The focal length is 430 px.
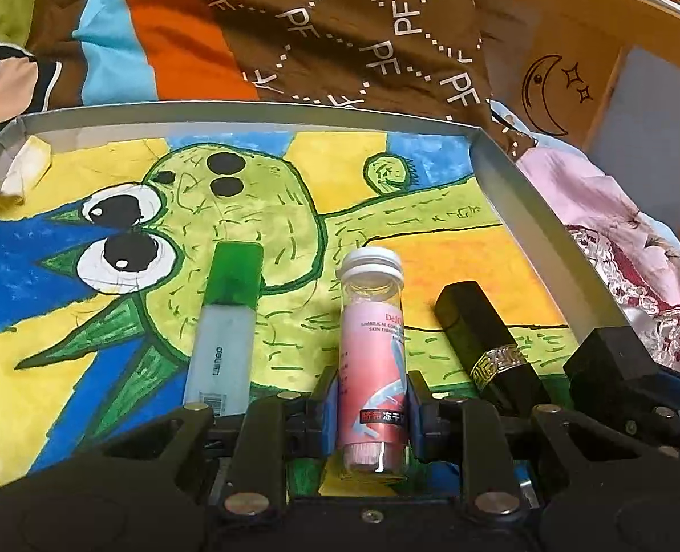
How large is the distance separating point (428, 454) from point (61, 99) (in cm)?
34.9

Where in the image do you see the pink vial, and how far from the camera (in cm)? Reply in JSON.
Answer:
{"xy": [373, 341], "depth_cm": 14.3}

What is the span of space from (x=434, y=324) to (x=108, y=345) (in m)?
0.155

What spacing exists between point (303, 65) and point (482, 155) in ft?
0.538

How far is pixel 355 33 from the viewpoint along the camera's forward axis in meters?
0.306

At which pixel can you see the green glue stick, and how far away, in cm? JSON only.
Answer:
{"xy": [226, 324], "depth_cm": 17.0}

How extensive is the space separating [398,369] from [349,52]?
280 mm

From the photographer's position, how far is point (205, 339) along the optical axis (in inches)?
6.42

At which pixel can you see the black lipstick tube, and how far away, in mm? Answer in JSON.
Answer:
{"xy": [481, 336], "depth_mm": 182}

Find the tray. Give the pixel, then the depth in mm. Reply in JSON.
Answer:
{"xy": [533, 222], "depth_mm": 254}

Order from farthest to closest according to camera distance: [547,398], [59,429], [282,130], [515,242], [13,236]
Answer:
[282,130] > [515,242] > [13,236] > [547,398] > [59,429]

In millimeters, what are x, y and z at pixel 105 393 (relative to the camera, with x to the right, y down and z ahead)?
(-96, 47, 151)

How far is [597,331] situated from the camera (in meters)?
0.150

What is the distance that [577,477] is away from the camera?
0.060 metres

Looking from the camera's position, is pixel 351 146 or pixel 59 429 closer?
pixel 59 429

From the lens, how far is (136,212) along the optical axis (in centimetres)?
22.8

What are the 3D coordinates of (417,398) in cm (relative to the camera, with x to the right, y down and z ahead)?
(2.2, 3.6, 11.9)

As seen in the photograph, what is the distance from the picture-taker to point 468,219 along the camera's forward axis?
0.275m

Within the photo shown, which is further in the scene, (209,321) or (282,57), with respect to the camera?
(282,57)

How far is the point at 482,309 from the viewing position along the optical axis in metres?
0.191

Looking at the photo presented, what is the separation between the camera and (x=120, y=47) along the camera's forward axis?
0.944 feet
